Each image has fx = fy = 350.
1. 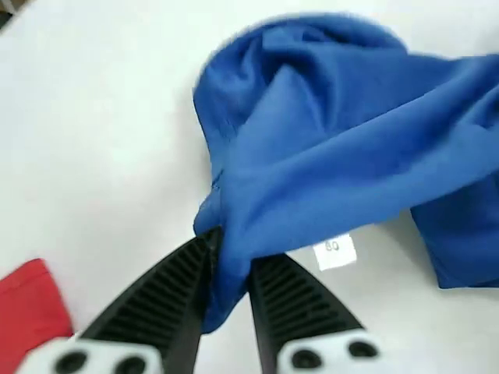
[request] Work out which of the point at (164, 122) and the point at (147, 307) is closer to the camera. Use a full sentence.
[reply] From the camera's viewpoint, the closer of the point at (164, 122) and the point at (147, 307) is the point at (147, 307).
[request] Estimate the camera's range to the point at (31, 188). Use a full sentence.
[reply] In camera coordinates, the point at (31, 188) has a depth of 368 millimeters.
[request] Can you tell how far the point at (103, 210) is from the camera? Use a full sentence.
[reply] The range from the camera to the point at (103, 210) is 340 millimeters.
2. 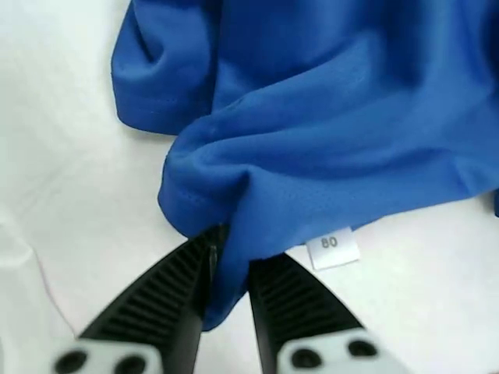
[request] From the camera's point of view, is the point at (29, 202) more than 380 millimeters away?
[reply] No
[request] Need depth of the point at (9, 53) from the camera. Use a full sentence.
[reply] The distance between the lens and the point at (9, 53) is 173 millimeters.
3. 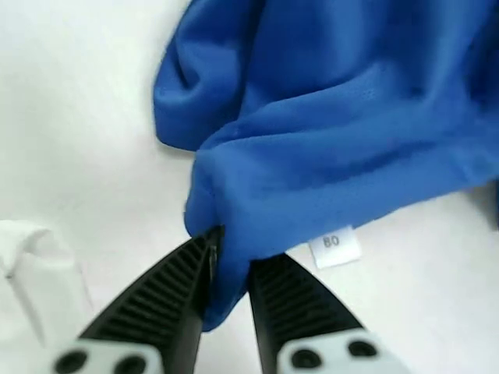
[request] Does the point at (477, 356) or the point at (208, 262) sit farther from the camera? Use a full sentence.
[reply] Of the point at (477, 356) and the point at (208, 262), the one farther from the camera is the point at (477, 356).
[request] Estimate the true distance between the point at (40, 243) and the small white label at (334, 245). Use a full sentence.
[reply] As the crow flies, the point at (40, 243) to the small white label at (334, 245) is 183 millimeters.
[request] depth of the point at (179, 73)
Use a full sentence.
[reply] The range from the camera to the point at (179, 73) is 180 millimeters.
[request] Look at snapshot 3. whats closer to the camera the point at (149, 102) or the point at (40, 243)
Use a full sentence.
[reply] Depth-wise, of the point at (149, 102) and the point at (40, 243), the nearer is the point at (149, 102).
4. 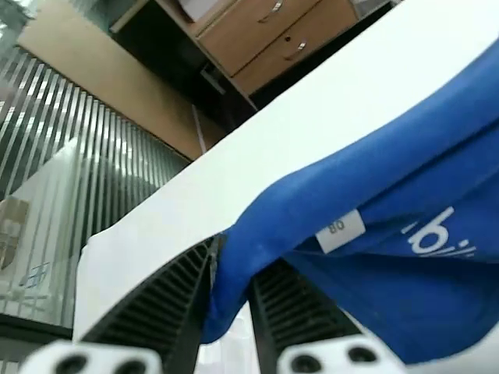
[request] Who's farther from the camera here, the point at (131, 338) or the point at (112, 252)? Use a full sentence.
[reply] From the camera's viewpoint, the farther of the point at (131, 338) and the point at (112, 252) is the point at (112, 252).
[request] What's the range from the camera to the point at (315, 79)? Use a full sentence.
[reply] In camera coordinates, the point at (315, 79) has a depth of 552 millimeters.
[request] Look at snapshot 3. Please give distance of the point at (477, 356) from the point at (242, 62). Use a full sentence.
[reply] In the real scene, the point at (477, 356) and the point at (242, 62) are separated by 205 millimeters, point to point.
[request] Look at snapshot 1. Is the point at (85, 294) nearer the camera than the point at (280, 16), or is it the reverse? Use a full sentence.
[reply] The nearer to the camera, of the point at (85, 294) and the point at (280, 16), is the point at (280, 16).
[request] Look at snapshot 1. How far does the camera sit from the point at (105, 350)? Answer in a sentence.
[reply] The distance between the camera and the point at (105, 350) comes out to 73 millimeters.
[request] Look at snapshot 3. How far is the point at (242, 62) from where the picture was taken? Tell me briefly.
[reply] The point at (242, 62) is at a depth of 165 millimeters.
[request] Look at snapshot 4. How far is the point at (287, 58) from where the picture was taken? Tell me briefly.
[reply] The point at (287, 58) is at a depth of 1551 millimeters.
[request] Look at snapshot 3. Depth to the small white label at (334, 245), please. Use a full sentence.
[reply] The range from the camera to the small white label at (334, 245) is 193 millimeters.
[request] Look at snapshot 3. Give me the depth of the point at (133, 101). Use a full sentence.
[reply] From where the picture was taken, the point at (133, 101) is about 194 millimeters away.
